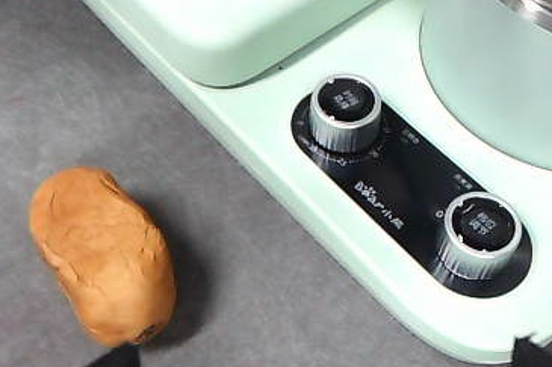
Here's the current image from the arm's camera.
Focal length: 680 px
the potato physical width (inches): 1.9
viewer distance to the potato (inches): 12.0
the potato maximum length (inches): 3.5
